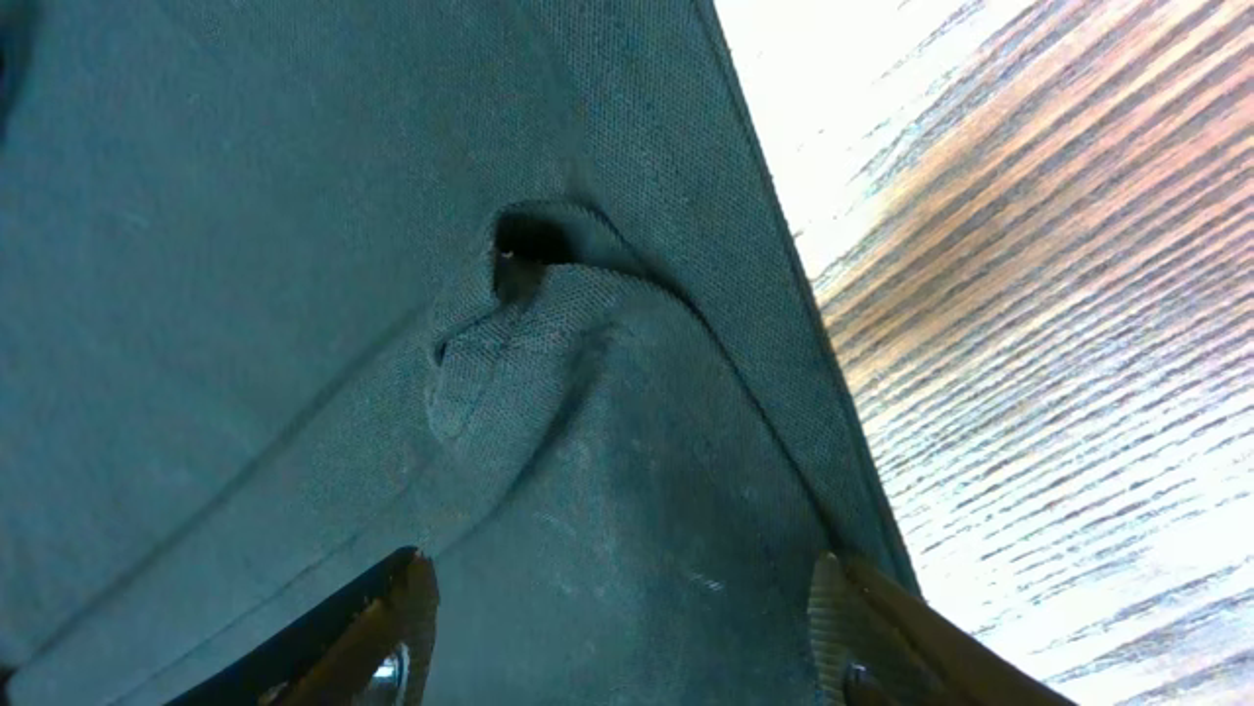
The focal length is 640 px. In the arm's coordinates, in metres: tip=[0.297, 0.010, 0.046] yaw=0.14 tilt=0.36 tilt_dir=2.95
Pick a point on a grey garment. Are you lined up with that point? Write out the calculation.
Grey garment: pixel (349, 361)
Going straight down, the gripper lands at: (704, 435)
Gap right in the image ~ -0.102 m
Gap up in the image ~ 0.004 m
Image right, in the arm's axes = (cos(yaw), sin(yaw)) = (cos(0.14), sin(0.14)) = (0.990, 0.140)
Image up, in the arm's axes = (-sin(yaw), cos(yaw)) = (-0.140, 0.990)
Move = gap right * image right + gap up * image up = -0.102 * (0.990, 0.140) + 0.004 * (-0.140, 0.990) = (-0.102, -0.010) m
Goal = tip + move = (0.297, 0.010) + (-0.102, -0.010) = (0.195, 0.000) m
Distance to move = sqrt((-0.102)**2 + (-0.010)**2) = 0.102 m
Lined up (within 0.02 m)? 0.102 >= 0.02, so no
